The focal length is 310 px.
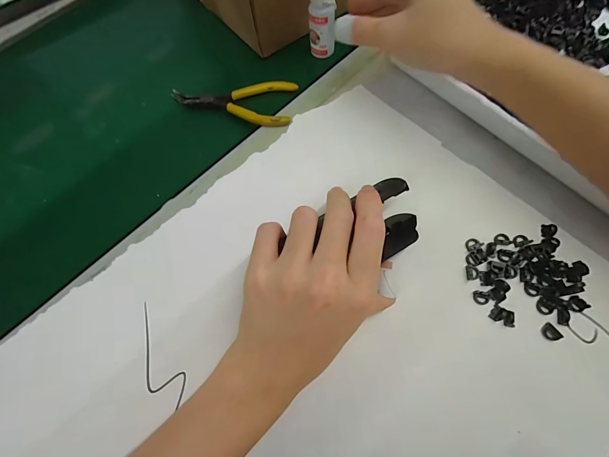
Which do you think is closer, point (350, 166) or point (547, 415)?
point (547, 415)

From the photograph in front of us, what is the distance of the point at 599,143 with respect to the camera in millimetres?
187

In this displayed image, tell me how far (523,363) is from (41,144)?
0.438m

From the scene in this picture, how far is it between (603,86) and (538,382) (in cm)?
17.7

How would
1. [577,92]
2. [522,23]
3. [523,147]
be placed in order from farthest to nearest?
[522,23]
[523,147]
[577,92]

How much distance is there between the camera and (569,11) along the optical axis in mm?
279

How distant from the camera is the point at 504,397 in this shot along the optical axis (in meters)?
0.191

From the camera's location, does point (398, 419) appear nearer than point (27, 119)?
Yes

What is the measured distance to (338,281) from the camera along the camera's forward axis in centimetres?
15.6

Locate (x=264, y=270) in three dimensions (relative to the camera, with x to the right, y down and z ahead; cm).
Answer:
(-2.1, 2.2, 16.3)

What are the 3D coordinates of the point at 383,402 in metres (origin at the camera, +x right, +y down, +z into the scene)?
(0.049, 0.108, 0.191)

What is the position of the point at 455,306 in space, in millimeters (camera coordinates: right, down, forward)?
(103, 53, 211)

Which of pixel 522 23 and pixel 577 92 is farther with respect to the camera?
pixel 522 23

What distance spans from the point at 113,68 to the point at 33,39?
100 millimetres

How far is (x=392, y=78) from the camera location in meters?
0.282

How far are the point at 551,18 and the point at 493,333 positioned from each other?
0.949 ft

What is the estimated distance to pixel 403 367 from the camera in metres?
0.201

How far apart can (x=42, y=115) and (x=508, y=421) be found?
0.465 m

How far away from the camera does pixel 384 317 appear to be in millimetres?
212

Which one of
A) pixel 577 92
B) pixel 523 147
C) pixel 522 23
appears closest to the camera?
pixel 577 92

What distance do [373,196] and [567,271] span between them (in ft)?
0.487

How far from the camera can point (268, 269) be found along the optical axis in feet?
0.538

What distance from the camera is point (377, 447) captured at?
18.2 centimetres
